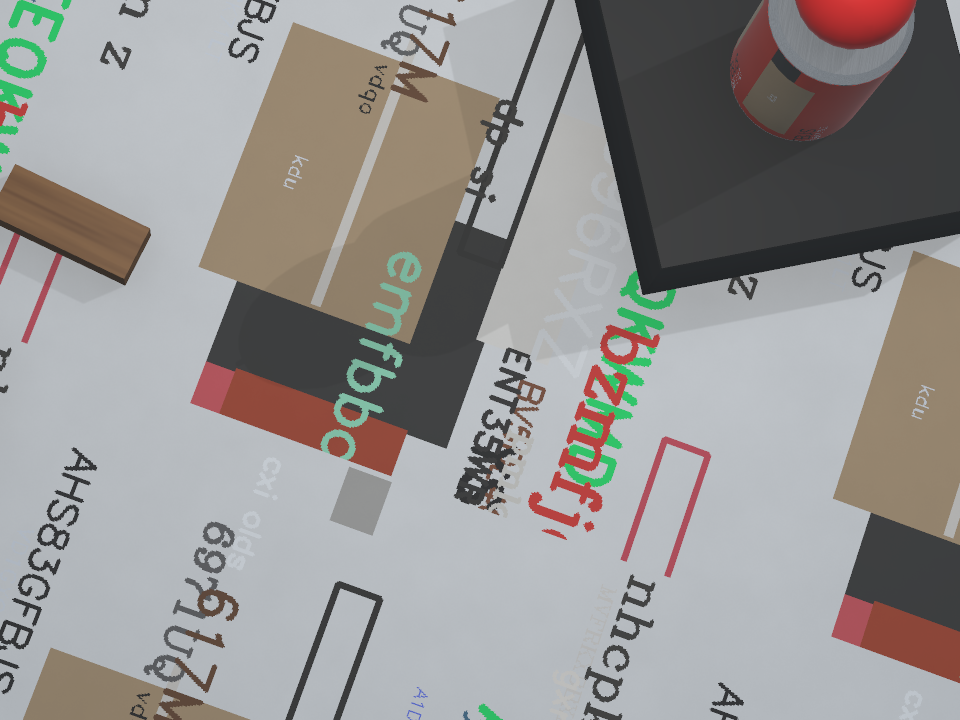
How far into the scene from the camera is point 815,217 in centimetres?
139.8

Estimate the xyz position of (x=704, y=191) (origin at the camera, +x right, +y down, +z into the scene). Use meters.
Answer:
(0.119, -0.089, 1.395)

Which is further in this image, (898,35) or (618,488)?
(618,488)

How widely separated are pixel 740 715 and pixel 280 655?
247 mm

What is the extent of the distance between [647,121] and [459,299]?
0.142 metres

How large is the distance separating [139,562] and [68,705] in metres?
0.083

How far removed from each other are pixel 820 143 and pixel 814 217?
0.041 meters

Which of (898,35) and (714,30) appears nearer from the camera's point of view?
(898,35)

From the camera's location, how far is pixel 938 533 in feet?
4.709

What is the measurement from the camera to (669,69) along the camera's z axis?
140.6 centimetres

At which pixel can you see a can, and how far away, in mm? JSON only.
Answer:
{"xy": [805, 73], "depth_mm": 1300}

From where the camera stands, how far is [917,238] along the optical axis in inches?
57.25

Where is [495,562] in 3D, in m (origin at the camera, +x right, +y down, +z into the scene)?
(0.008, 0.108, 1.409)

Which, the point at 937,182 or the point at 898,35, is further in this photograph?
the point at 937,182

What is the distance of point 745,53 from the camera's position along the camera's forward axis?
4.470ft

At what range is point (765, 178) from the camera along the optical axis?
55.08 inches

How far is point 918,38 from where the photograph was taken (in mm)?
1422

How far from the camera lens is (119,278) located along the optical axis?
1.407 meters
